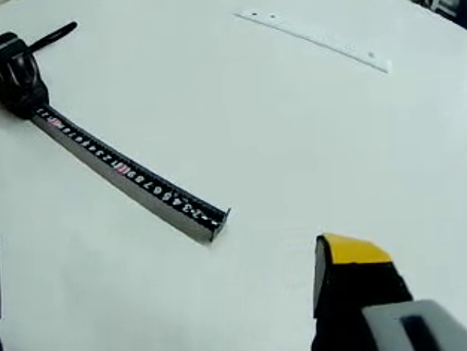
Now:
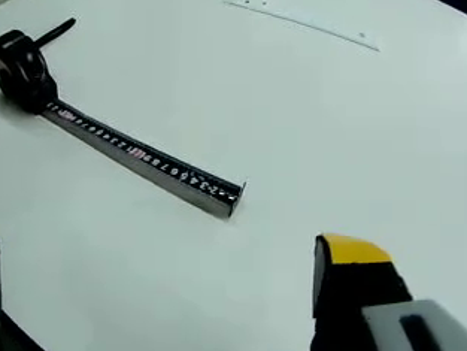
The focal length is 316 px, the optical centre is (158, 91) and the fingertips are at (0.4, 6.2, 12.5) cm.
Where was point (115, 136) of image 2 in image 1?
[101, 149]
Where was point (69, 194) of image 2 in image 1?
[50, 205]
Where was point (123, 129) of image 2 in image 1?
[109, 141]
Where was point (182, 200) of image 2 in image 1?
[164, 221]
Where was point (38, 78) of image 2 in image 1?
[29, 83]
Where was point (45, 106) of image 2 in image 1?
[35, 112]
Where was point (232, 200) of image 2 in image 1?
[214, 226]
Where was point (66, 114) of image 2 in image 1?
[55, 121]
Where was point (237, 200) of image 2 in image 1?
[220, 226]
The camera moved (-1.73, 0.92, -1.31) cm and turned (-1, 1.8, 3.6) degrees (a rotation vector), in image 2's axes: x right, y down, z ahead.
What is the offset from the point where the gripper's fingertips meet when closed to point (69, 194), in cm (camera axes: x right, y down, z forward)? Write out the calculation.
Same point in image 1: (50, 205)
Lens distortion: too large to triangulate
Estimated depth ≈ 26.8 cm
Right of the camera ≈ -8.1 cm
Down from the camera ≈ 9.4 cm
Offset = (right, down, depth) - fingertips = (-8.1, 9.4, 26.8) - (0.4, 6.2, 12.5) = (-8.5, 3.2, 14.3) cm
Between the fingers? no
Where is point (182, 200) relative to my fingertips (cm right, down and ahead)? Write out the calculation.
Same point in image 1: (164, 221)
Lens distortion: small
Without the rotation = (164, 221) rotated by (1, -1.8, -3.6) degrees = (162, 214)
Parallax in x = 162 - 182 = -20 px
Pixels from centre = 162 - 158 = 4 px
Depth = (focal length × move right - pixels from centre × move ahead) / parallax = (316 × (-1.73) - 4 × (-1.31)) / (-20) = (-546.68 - (-5.24)) / (-20) = -541.44 / (-20) = 27.1 cm
Right of the camera ≈ 2.2 cm
Down from the camera ≈ 9.8 cm
Offset = (right, down, depth) - fingertips = (2.2, 9.8, 27.1) - (0.4, 6.2, 12.5) = (1.8, 3.6, 14.6) cm
Between the fingers? no
